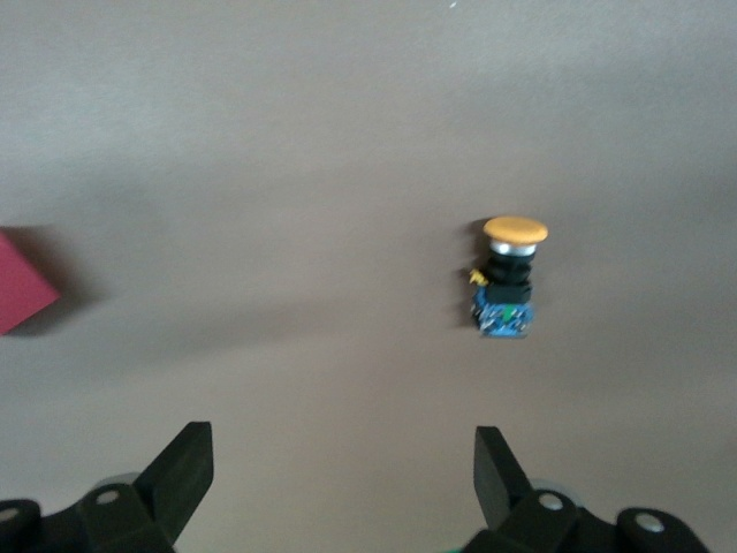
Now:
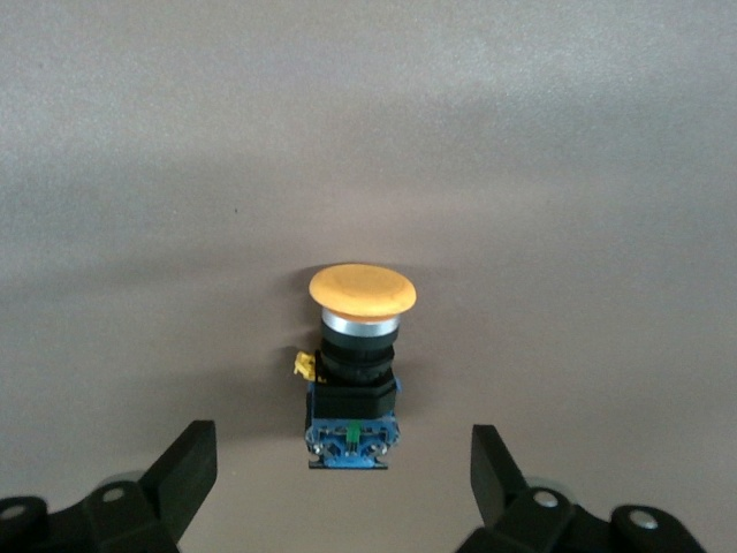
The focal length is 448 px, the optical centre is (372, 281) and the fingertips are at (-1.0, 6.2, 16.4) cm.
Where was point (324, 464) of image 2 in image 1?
[488, 334]
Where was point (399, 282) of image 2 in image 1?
[537, 226]
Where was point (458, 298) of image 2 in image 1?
[574, 234]
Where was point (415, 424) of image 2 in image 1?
[542, 312]
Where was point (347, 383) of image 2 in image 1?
[504, 283]
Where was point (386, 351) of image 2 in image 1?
[527, 266]
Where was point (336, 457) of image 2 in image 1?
[496, 330]
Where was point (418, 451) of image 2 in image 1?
[543, 329]
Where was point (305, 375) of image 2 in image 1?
[479, 282]
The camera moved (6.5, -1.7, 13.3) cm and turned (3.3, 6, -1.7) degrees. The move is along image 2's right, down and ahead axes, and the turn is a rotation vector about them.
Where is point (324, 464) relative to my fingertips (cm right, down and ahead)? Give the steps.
Match in image 1: (488, 334)
Lens distortion: small
Without the rotation = (488, 334) rotated by (-3.3, -6, 1.7) degrees = (438, 362)
Shift in x = 438 - 324 = 114 px
Pixels from centre = 438 - 372 = 66 px
Depth = (focal length × move right - pixels from centre × move ahead) / shift = (448 × 6.5 - 66 × 13.3) / 114 = (2912 - 877.8) / 114 = 2034.2 / 114 = 17.8 cm
Right of the camera = (x - centre x) × depth / focal length = (324 - 372) × 17.8 / 448 = -1.9 cm
Down from the camera = (y - centre y) × depth / focal length = (464 - 281) × 17.8 / 448 = 7.3 cm
From the fingertips = (right, down, depth) - fingertips = (-1.9, 7.3, 17.8) - (-1.0, 6.2, 16.4) = (-0.9, 1.1, 1.4) cm
Is that point where the fingertips would close? maybe
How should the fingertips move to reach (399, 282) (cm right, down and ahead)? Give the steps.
Match in image 1: (537, 226)
Lens distortion: small
Without the rotation = (537, 226) rotated by (-3.3, -6, 1.7) degrees = (486, 257)
Shift in x = 486 - 399 = 87 px
Pixels from centre = 486 - 372 = 114 px
Depth = (focal length × move right - pixels from centre × move ahead) / shift = (448 × 6.5 - 114 × 13.3) / 87 = (2912 - 1516.2) / 87 = 1395.8 / 87 = 16.0 cm
Right of the camera = (x - centre x) × depth / focal length = (399 - 372) × 16.0 / 448 = 1.0 cm
Down from the camera = (y - centre y) × depth / focal length = (282 - 281) × 16.0 / 448 = 0.0 cm
From the fingertips = (right, down, depth) - fingertips = (1.0, 0.0, 16.0) - (-1.0, 6.2, 16.4) = (2.0, -6.2, -0.4) cm
Is that point where the fingertips would close? no
